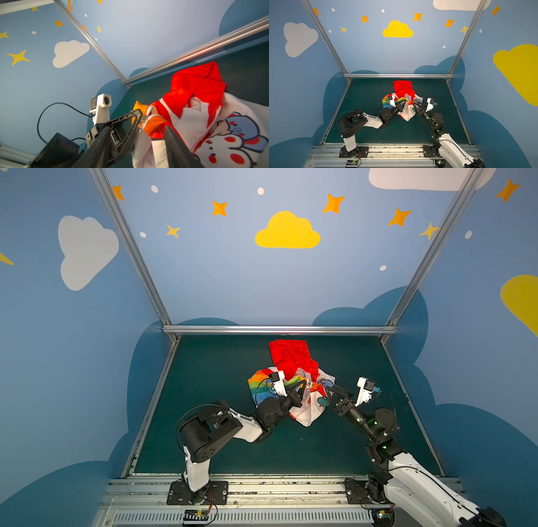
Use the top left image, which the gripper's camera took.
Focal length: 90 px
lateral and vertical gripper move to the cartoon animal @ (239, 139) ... 7.9 inches to the right, 3.6 inches down
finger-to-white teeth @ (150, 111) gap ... 4.0 inches
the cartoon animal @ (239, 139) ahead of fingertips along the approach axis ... 1.8 inches
